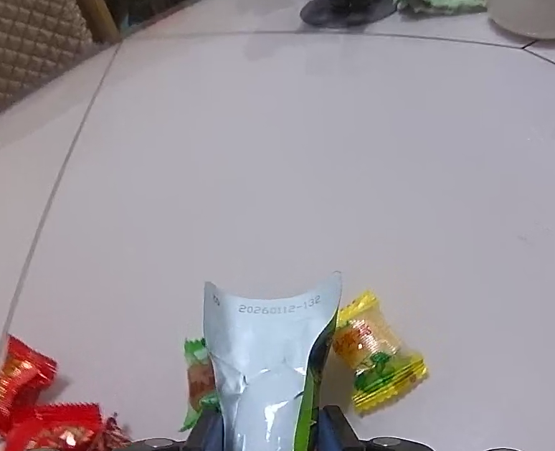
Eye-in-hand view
What's the distance from my viewpoint to the surface at 41,51, in m? Answer: 1.005m
How far away from the viewer does the surface at 274,71 sit, in m? Answer: 0.396m
the surface at 376,250 vs the surface at 505,380, which is further away Answer: the surface at 376,250
Straight-line distance, the surface at 274,71 to the surface at 318,203, in m? Answer: 0.156m
What is the distance between the camera and the surface at 315,150, in m? Answer: 0.314m
